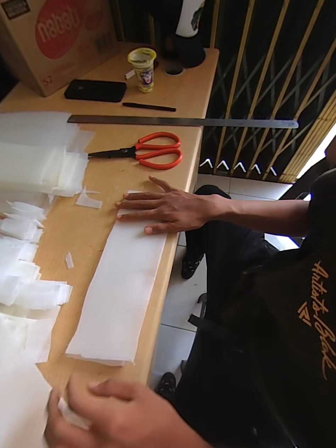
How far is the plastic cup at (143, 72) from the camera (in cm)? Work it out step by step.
Edge pixels: (142, 47), (142, 92)
Physical size ≈ 11.7 cm
Size in pixels = 92 - 47 = 45 px
Focal length ≈ 220 px
Distance = focal length × physical size / size in pixels = 220 × 11.7 / 45 = 57.2 cm
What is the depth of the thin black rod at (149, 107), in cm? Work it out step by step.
Edge pixels: (122, 104), (176, 110)
Physical size ≈ 14.4 cm
Size in pixels = √((176 - 122)² + (110 - 104)²) = 54 px
Distance = focal length × physical size / size in pixels = 220 × 14.4 / 54 = 58.7 cm
